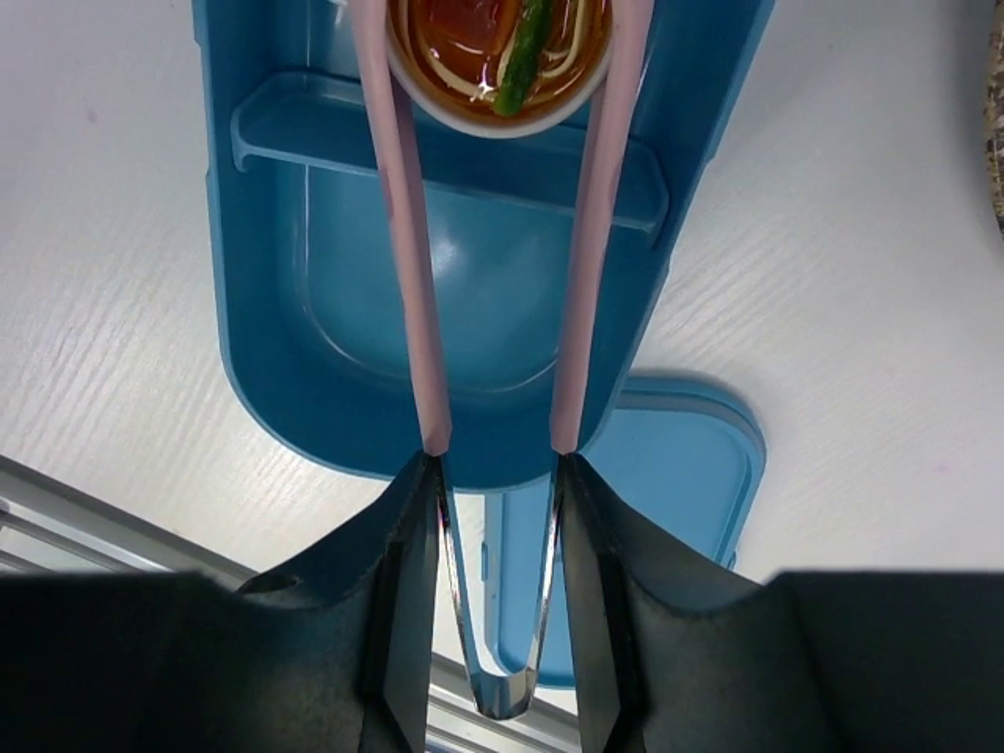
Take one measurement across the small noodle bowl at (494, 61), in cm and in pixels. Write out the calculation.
Physical span: about 3.4 cm
Edge pixels: (392, 69), (601, 69)
Apparent span = 601 - 392 = 209 px
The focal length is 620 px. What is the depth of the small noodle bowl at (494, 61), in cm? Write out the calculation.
Distance = focal length * physical span / apparent span = 620 * 3.4 / 209 = 10.1 cm
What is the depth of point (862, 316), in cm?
19.1
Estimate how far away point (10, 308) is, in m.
0.200
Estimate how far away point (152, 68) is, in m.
0.155
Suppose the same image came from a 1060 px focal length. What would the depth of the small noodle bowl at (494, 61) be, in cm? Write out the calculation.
Distance = focal length * physical span / apparent span = 1060 * 3.4 / 209 = 17.2 cm
